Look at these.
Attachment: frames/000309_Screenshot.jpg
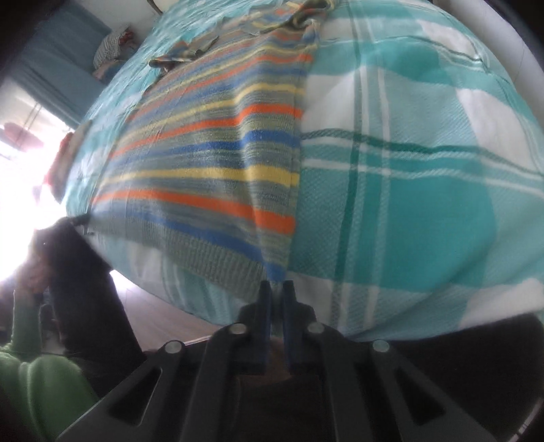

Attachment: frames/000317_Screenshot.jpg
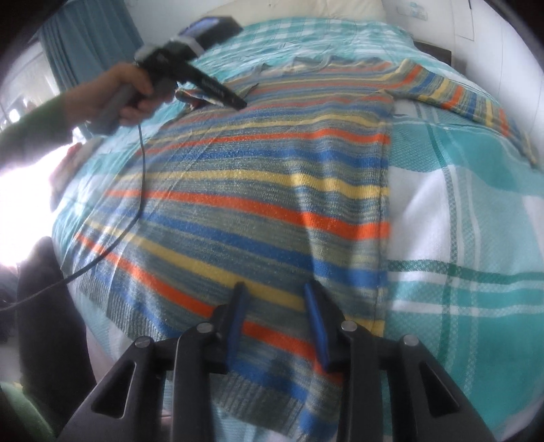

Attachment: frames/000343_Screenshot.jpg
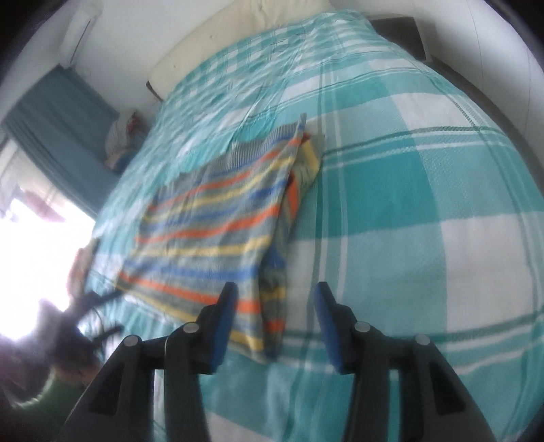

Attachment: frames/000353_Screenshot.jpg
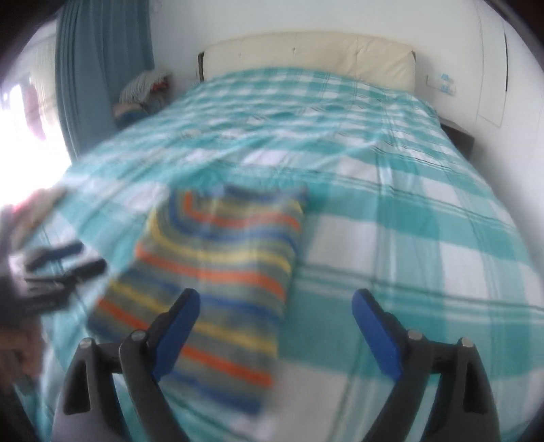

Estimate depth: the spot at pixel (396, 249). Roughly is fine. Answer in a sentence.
The camera's distance to the spot at pixel (396, 249) comes out to 7 in.

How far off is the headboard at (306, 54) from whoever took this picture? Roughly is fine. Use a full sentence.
From the lens, the headboard at (306, 54) is about 38 in away.

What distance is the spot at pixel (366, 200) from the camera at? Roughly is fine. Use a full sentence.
The photo places the spot at pixel (366, 200) at a depth of 10 in.

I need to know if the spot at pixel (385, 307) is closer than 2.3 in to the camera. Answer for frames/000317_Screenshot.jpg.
No

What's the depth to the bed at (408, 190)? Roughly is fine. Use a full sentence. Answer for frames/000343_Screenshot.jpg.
Relative to the camera, the bed at (408, 190) sits at a depth of 5 in.

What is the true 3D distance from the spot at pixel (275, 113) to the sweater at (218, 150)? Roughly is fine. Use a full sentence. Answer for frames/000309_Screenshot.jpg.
The 3D distance between the spot at pixel (275, 113) and the sweater at (218, 150) comes to 2 in.

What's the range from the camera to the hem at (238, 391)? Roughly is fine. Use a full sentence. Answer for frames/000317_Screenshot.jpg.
From the lens, the hem at (238, 391) is about 3 in away.

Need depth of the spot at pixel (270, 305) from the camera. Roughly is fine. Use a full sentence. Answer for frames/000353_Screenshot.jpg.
As far as I can tell, the spot at pixel (270, 305) is 6 in from the camera.

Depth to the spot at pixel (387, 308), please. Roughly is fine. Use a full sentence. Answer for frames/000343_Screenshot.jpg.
The z-distance from the camera to the spot at pixel (387, 308) is 4 in.

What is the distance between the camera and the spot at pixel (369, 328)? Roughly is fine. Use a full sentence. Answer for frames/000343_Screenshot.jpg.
The photo places the spot at pixel (369, 328) at a depth of 3 in.

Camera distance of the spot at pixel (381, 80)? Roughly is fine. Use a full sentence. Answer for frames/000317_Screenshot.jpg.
The photo places the spot at pixel (381, 80) at a depth of 8 in.

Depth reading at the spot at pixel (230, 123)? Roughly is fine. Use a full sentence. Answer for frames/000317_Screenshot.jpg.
Seen from the camera, the spot at pixel (230, 123) lies at a depth of 8 in.

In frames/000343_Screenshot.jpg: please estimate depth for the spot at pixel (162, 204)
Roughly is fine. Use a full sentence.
The spot at pixel (162, 204) appears at a camera distance of 14 in.

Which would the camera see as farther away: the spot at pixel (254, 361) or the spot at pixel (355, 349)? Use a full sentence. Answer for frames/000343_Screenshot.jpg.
Of the spot at pixel (254, 361) and the spot at pixel (355, 349), the camera is farther from the spot at pixel (254, 361).

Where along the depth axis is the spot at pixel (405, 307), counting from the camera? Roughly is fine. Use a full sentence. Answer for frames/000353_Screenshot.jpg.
From the lens, the spot at pixel (405, 307) is about 6 in away.

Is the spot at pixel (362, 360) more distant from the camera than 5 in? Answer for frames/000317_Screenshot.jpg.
No

